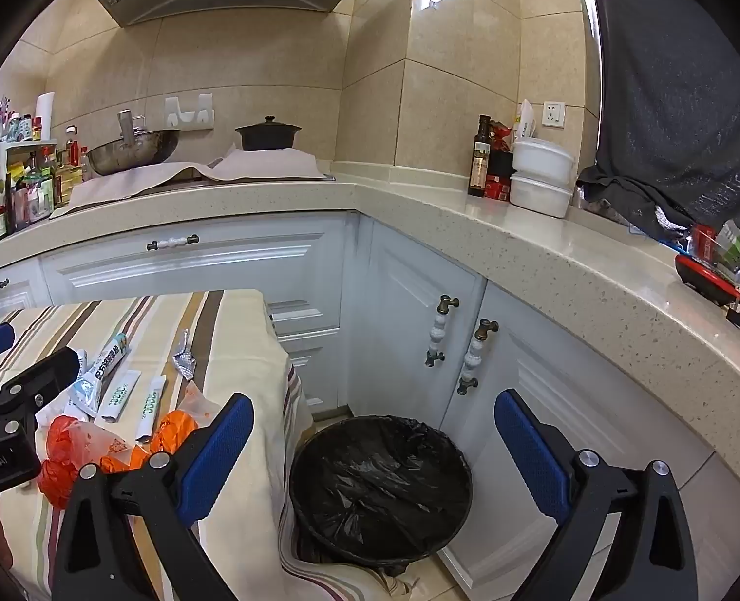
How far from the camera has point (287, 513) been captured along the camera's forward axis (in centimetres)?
27.1

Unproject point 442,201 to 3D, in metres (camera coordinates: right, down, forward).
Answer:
(0.115, -0.159, 0.452)

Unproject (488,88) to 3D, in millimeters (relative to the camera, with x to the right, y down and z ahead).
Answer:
(365, -668, 711)

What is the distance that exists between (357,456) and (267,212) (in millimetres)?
503

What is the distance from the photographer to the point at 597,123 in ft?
1.98

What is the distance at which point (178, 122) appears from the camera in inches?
29.39

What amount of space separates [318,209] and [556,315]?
20.55 inches

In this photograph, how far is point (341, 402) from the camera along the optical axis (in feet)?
3.10

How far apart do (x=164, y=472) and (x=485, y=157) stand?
85.2cm

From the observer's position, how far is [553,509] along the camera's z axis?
56 millimetres

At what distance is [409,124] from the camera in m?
0.69

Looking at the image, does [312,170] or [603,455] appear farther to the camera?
[312,170]

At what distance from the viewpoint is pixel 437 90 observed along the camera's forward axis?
2.177 ft

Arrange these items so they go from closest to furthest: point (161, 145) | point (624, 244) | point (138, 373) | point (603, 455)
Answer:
1. point (603, 455)
2. point (138, 373)
3. point (624, 244)
4. point (161, 145)

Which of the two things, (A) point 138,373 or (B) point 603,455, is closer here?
(B) point 603,455

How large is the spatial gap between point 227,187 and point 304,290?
1.008 ft

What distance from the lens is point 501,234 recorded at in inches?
11.51
